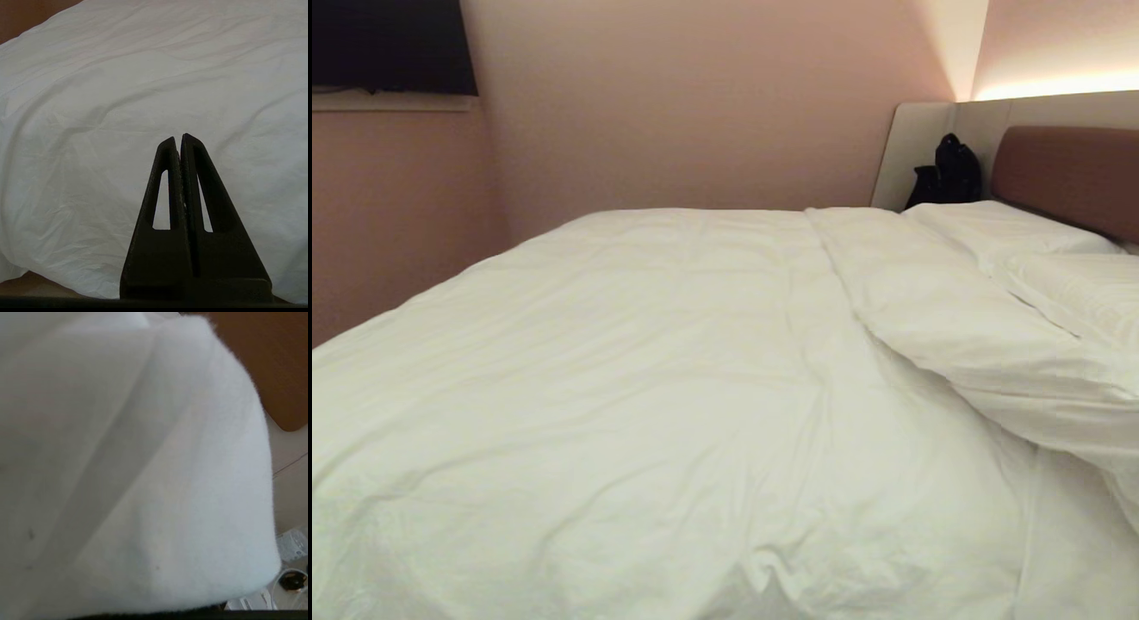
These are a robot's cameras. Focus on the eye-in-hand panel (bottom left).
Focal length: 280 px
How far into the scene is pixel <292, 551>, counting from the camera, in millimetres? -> Around 837 mm.
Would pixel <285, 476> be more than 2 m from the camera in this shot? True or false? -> False.
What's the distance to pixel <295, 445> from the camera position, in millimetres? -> Looks like 837 mm.
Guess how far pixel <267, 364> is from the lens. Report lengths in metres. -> 0.808 m from the camera.
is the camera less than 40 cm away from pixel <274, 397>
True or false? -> False.
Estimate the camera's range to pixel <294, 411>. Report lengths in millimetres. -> Roughly 808 mm.
